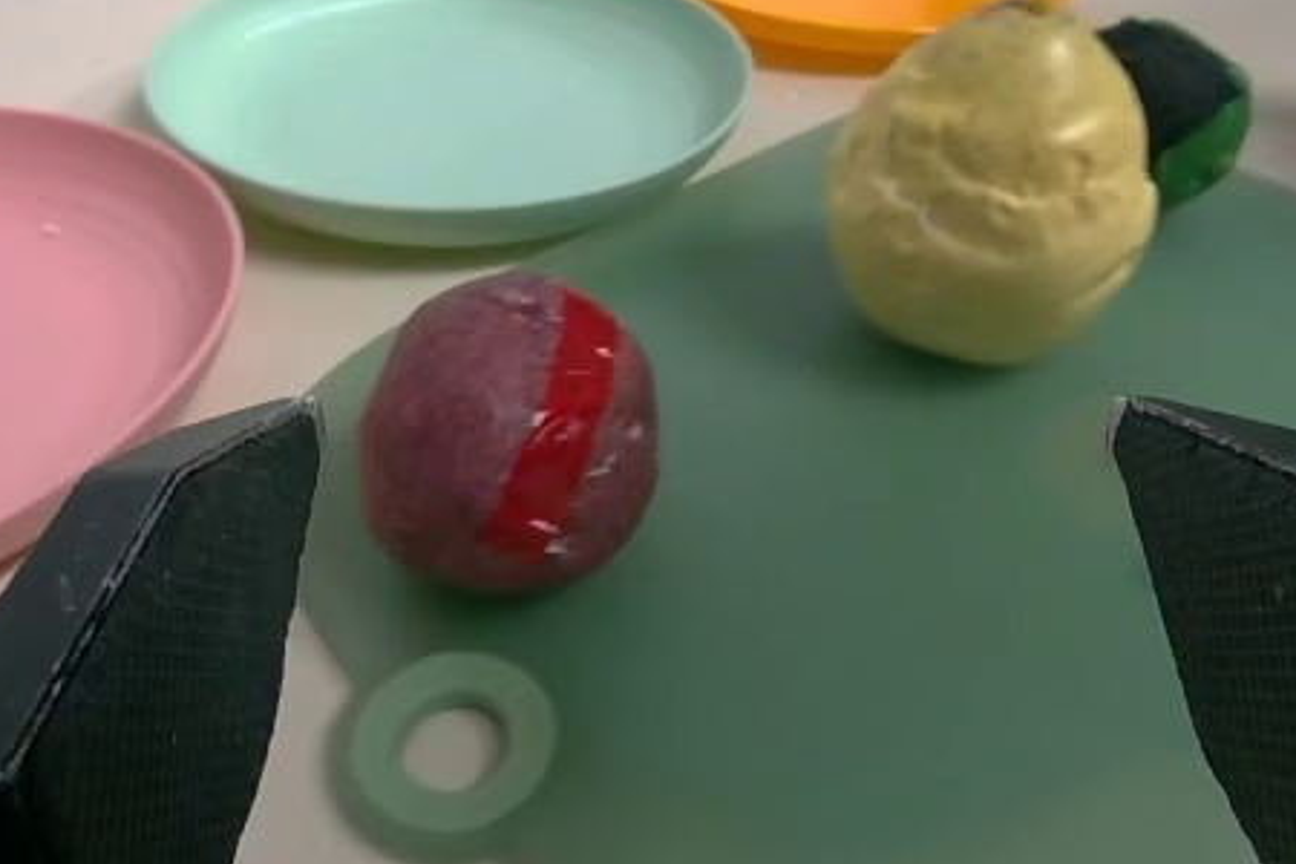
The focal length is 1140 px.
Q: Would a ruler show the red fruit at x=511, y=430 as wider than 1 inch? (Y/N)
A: Y
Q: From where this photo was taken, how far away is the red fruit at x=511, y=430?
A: It's roughly 18.9 centimeters from the lens.
